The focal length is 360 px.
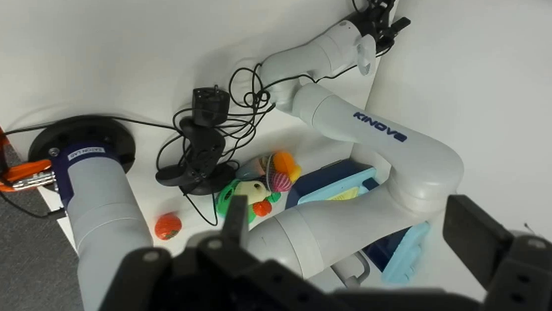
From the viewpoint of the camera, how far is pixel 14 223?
162.5 cm

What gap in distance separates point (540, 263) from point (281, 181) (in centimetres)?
80.0

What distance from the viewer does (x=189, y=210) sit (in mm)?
896

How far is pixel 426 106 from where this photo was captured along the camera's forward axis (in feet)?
2.89

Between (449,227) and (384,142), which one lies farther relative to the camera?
(384,142)

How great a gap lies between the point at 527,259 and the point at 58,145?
0.61 meters

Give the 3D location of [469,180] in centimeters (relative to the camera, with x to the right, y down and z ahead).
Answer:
(45.6, 5.8, 85.9)

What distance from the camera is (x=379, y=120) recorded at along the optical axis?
0.58m

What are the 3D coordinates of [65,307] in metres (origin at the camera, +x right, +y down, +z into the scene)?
(-1.320, 0.952, 2.264)

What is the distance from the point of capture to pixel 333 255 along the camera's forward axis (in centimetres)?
50.3

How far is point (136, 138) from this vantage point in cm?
66.5

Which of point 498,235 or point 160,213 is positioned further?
point 160,213

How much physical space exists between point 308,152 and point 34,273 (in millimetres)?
1742

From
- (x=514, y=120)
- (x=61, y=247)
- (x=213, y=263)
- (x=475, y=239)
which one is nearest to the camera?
(x=213, y=263)

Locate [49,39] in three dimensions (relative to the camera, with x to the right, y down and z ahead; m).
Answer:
(-0.297, -0.152, 0.479)

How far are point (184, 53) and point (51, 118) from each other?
0.23 m

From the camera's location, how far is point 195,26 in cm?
58.4

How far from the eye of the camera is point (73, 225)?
0.49m

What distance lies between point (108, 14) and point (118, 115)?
0.565ft

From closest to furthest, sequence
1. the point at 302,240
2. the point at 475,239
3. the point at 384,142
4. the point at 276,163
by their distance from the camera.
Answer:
the point at 475,239 → the point at 302,240 → the point at 384,142 → the point at 276,163

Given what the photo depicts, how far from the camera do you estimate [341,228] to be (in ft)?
1.68

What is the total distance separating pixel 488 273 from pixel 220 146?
0.64 meters

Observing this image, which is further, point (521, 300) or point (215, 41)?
point (215, 41)
